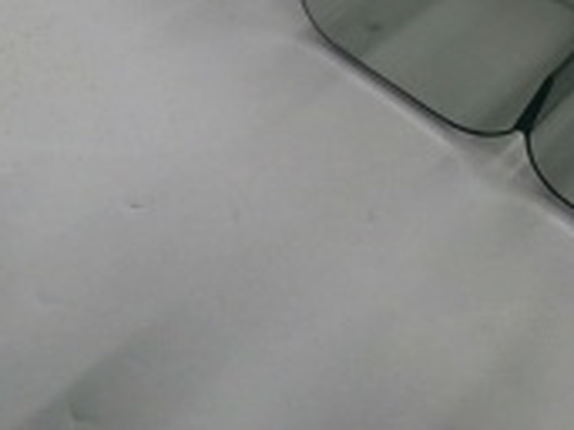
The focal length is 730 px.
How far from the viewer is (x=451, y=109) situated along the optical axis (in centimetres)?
16.2

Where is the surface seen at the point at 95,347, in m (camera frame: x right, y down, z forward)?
(-0.032, 0.022, 0.121)

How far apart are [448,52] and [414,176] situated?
0.03 m

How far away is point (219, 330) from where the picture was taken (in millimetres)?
126

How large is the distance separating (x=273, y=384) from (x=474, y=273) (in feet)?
0.15

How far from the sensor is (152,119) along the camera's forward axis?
5.89 inches

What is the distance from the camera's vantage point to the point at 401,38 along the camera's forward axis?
0.16 meters

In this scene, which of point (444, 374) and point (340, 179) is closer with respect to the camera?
point (444, 374)

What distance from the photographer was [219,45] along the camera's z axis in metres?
0.16

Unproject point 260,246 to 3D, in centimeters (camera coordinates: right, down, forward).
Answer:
(-0.5, 0.6, 13.6)

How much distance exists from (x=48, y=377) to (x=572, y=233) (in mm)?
102

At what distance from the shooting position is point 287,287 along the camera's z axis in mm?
132

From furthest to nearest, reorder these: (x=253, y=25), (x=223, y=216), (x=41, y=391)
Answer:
(x=253, y=25) → (x=223, y=216) → (x=41, y=391)

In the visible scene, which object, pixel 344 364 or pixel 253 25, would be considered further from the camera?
pixel 253 25

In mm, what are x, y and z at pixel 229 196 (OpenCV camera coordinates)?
(-11, -4, 141)

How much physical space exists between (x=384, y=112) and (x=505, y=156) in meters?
0.03

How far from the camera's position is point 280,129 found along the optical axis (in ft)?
0.50

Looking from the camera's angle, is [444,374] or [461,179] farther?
[461,179]

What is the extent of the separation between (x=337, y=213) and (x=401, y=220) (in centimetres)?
1.3

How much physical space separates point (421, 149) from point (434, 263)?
0.03m

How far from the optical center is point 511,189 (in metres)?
0.15

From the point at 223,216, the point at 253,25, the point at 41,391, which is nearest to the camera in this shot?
the point at 41,391

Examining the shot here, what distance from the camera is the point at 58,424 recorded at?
114mm
